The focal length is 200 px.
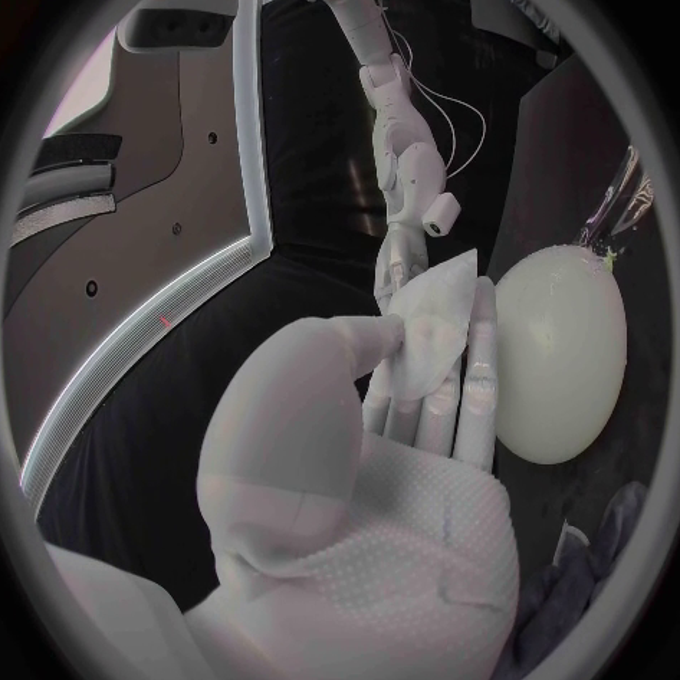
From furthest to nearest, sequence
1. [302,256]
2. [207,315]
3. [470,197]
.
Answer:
[302,256] → [207,315] → [470,197]

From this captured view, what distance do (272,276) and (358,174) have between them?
814 millimetres

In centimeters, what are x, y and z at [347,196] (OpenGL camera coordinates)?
(4.7, 75.5, -115.3)

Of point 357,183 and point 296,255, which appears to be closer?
point 357,183

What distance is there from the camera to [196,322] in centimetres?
104.0

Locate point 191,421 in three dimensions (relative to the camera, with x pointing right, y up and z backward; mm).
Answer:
(-614, -271, -647)

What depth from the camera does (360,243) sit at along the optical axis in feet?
4.205

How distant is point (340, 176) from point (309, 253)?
21.68 inches

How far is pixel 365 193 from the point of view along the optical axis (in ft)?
3.581

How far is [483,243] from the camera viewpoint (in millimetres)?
853

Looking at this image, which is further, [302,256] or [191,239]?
[302,256]

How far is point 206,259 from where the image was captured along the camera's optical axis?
1128mm

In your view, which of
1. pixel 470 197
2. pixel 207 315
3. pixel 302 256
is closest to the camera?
pixel 470 197

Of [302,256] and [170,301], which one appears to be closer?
[170,301]

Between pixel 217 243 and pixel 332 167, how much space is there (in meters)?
0.898

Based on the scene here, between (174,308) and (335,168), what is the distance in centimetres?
127.5

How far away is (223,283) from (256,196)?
2.022 ft

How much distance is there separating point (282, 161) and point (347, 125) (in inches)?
22.67

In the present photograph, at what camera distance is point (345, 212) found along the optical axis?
121.3cm

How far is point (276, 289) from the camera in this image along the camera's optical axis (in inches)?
48.54

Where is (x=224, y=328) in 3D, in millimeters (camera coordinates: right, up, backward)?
(-655, 53, -1002)

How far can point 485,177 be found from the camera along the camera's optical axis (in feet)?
2.280

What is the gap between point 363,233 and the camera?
4.059 feet
